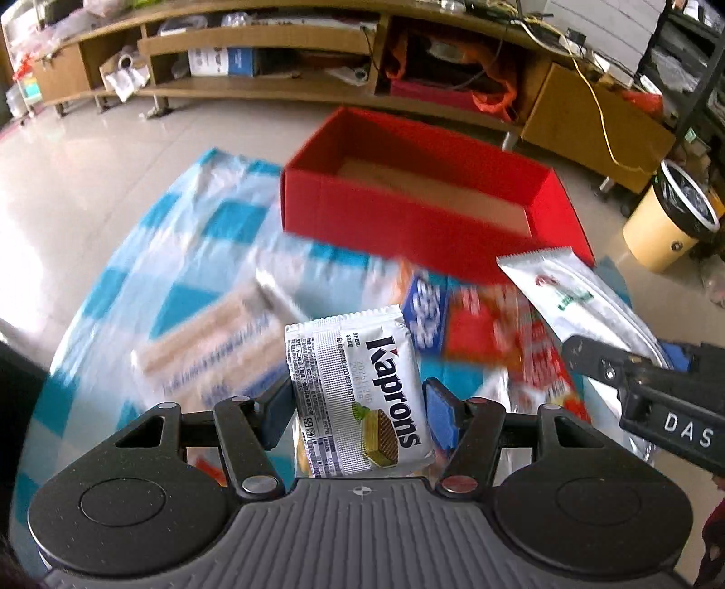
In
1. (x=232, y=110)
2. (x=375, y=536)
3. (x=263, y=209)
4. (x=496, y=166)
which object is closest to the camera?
(x=375, y=536)

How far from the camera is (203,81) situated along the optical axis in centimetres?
76.1

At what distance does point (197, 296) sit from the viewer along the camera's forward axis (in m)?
0.26

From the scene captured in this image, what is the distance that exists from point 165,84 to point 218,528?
46.37 inches

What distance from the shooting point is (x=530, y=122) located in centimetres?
68.0

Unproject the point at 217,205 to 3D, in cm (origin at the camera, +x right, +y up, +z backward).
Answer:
(-14.9, 10.5, -31.8)

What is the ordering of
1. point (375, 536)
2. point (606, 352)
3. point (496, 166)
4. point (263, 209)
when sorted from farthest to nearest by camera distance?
point (496, 166)
point (263, 209)
point (606, 352)
point (375, 536)

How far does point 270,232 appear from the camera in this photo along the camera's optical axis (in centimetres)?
30.7

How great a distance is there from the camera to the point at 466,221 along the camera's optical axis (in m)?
0.25

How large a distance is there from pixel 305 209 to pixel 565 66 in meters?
0.77

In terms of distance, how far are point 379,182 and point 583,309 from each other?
0.29 m

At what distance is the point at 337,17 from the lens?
57.4cm

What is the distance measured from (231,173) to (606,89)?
84.1cm

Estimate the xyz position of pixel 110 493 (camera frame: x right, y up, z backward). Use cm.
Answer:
(-5.0, -3.7, -4.6)

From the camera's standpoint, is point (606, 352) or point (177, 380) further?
point (177, 380)

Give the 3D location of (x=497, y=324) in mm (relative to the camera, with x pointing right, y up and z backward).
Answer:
(105, -13, -247)

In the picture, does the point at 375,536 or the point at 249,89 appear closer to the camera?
the point at 375,536

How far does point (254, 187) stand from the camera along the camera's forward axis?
1.119ft

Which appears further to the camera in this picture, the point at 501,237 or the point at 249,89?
the point at 249,89

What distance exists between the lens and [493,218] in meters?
0.38

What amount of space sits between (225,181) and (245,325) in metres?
0.20

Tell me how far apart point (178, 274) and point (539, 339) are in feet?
1.07

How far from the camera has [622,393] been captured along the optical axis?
0.323ft
